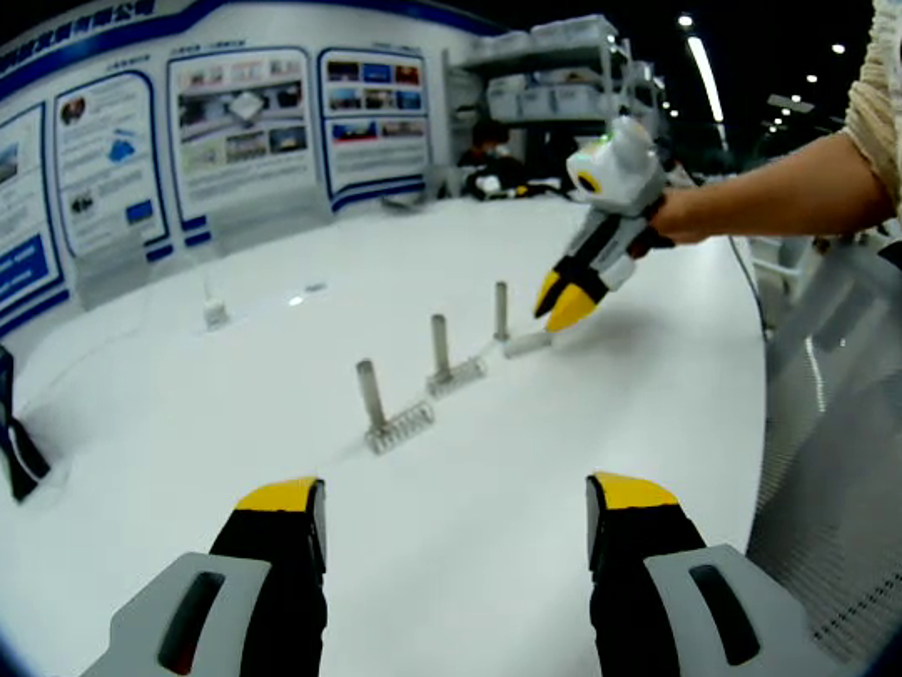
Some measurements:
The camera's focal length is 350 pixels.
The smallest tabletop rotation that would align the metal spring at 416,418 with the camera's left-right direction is 42 deg.
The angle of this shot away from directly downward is 61 deg.
